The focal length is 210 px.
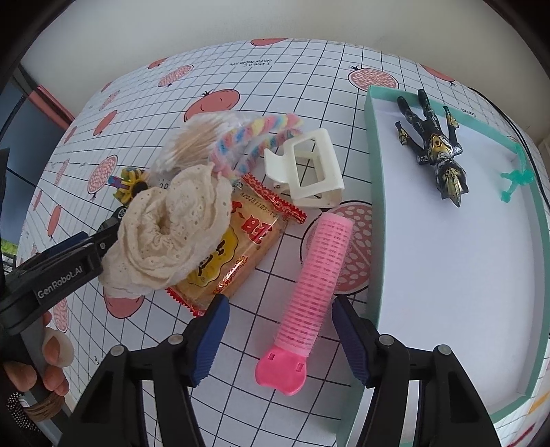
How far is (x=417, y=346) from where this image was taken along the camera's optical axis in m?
0.11

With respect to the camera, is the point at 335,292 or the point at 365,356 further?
the point at 335,292

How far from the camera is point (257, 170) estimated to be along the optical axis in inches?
6.55

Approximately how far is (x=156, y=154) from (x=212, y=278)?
6.84 inches

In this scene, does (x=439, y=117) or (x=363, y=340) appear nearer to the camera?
(x=363, y=340)

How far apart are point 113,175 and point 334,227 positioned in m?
0.27

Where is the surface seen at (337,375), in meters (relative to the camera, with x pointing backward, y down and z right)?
(-0.118, 0.089, 0.039)

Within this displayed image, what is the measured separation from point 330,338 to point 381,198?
0.10 metres

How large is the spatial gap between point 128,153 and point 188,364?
274mm

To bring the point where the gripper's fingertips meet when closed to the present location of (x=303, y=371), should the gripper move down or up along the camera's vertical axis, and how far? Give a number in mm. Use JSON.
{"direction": "down", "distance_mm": 33}

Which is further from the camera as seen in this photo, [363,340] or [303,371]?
[303,371]

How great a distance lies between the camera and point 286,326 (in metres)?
0.11

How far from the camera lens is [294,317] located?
10.9 cm

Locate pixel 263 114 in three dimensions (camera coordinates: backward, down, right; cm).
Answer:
(-18.5, -12.9, -1.6)

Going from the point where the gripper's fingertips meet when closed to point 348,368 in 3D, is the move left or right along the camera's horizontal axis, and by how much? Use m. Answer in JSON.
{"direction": "right", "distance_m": 0.045}

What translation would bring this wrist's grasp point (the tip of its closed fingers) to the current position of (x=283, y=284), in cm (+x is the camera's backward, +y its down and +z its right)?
(-1.0, -0.8, 0.2)

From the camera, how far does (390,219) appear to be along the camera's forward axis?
0.14m

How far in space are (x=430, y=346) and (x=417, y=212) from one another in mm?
100

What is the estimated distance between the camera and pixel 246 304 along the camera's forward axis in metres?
0.14

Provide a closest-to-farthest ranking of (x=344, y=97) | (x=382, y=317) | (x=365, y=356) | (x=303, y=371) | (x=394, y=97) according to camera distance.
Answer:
(x=365, y=356) < (x=303, y=371) < (x=382, y=317) < (x=394, y=97) < (x=344, y=97)

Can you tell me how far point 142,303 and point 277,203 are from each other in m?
0.14

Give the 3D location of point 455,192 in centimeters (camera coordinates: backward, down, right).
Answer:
(-10.9, -3.6, 12.7)

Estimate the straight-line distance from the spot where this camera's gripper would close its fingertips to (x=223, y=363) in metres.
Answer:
0.07

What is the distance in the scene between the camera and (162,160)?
155 mm

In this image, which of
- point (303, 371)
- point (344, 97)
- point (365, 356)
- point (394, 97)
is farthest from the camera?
point (344, 97)

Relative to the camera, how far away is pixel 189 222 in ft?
0.33

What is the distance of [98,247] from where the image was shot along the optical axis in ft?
0.37
